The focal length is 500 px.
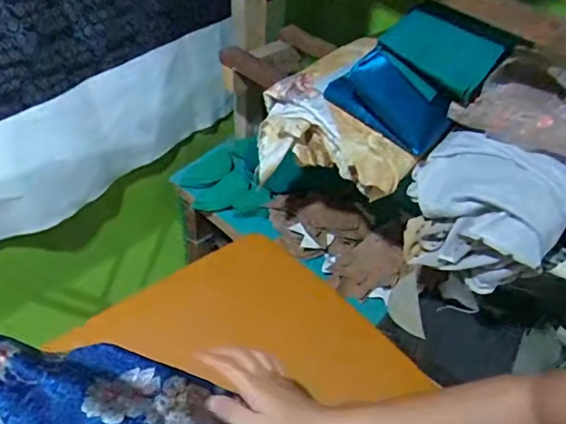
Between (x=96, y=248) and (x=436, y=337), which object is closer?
(x=436, y=337)

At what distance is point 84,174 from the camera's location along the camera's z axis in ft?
3.055

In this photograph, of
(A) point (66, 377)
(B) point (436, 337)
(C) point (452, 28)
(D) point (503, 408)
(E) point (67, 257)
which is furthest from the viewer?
(E) point (67, 257)

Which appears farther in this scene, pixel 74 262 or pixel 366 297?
pixel 74 262

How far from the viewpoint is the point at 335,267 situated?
35.25 inches

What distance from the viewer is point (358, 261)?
0.907m

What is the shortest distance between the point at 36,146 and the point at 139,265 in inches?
17.77

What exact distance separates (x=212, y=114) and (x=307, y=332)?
560 mm

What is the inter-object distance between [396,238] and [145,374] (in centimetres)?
57.7

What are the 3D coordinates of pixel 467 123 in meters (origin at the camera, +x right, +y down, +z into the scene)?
(0.232, -0.111, 0.625)

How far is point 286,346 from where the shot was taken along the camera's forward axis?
756 millimetres

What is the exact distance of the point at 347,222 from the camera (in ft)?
3.179

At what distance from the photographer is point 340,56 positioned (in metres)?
0.779

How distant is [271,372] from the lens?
48.7 cm

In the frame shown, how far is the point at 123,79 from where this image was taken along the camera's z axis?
87.8cm

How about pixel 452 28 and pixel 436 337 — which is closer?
pixel 452 28

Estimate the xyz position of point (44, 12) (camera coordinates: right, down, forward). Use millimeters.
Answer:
(-332, -278, 693)

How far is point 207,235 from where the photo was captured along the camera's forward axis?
115.6cm

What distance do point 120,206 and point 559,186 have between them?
0.833 metres

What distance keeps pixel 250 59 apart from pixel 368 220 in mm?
381

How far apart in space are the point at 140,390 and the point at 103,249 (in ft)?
2.219

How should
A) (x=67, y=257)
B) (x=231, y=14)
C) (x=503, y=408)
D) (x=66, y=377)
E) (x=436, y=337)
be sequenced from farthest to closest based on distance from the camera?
(x=67, y=257) → (x=231, y=14) → (x=436, y=337) → (x=66, y=377) → (x=503, y=408)

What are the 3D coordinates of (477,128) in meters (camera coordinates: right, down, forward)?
(0.241, -0.104, 0.617)
